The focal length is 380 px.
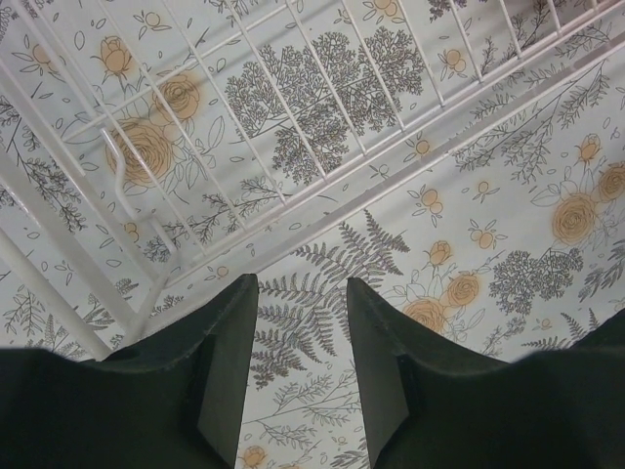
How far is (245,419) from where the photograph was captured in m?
0.298

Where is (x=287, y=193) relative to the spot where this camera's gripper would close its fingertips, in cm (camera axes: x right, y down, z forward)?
(-1.0, -4.8, 10.9)

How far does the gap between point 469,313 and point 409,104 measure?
0.562ft

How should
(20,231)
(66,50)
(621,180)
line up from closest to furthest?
(66,50), (20,231), (621,180)

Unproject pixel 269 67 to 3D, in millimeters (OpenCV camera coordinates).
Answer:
(-22, -105, 236)

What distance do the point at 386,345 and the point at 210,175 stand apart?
0.189m

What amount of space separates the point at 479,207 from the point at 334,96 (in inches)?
5.38

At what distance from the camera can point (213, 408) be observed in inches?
3.02

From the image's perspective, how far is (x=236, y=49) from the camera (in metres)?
0.230

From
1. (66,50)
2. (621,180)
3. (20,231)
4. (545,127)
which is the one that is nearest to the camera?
(66,50)

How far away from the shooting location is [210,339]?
8.4 cm

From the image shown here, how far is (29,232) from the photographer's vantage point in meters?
0.236

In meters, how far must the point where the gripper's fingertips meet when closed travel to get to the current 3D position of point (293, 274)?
0.125

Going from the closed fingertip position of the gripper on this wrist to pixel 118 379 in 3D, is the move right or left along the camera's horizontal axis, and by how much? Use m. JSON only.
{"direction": "left", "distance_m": 0.020}

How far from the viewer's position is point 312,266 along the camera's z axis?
0.275m

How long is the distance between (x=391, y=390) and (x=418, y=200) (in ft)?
0.725

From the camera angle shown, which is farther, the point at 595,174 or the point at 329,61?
the point at 595,174

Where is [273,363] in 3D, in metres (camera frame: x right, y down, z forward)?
(-0.023, 0.095, 0.290)

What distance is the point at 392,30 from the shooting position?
0.797 feet

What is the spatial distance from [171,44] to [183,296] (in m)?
0.159

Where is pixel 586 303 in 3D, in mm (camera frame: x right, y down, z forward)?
(244, 56, 328)

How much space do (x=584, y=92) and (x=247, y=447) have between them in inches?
14.66

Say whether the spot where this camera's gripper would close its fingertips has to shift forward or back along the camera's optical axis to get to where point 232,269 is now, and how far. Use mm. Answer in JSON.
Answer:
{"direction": "forward", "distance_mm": 115}

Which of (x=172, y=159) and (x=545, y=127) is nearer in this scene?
(x=172, y=159)

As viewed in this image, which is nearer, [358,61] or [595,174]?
[358,61]

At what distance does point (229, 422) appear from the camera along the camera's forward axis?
94mm

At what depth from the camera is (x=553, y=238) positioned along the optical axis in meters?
0.304
